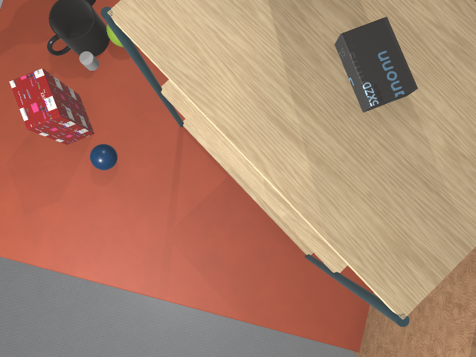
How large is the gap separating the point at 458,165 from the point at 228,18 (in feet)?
0.823

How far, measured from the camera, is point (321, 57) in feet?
1.178

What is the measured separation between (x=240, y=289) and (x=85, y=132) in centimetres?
46.1

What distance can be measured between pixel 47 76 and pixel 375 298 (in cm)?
64.4

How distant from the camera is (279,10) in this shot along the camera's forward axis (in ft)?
1.191

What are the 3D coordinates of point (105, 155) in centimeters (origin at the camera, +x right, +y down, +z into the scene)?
(-26.7, -4.6, 77.9)

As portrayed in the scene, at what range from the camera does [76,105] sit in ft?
2.607

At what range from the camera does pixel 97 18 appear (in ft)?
2.569

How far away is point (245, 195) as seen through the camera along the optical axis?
823 mm

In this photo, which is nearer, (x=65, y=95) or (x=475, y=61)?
(x=475, y=61)

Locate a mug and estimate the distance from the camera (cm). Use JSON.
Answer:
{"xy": [75, 25], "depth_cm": 85.2}

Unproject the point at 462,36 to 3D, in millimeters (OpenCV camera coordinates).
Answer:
(210, -132, 360)

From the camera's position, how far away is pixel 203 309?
80.4cm

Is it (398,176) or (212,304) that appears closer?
(398,176)

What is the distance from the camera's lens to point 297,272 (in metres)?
0.809

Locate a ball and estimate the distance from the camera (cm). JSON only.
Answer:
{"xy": [103, 157], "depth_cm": 77.8}

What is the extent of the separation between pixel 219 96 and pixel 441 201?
0.732ft

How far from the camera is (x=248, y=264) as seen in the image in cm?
81.1

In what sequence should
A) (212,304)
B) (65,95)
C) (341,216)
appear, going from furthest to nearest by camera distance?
(212,304) > (65,95) > (341,216)
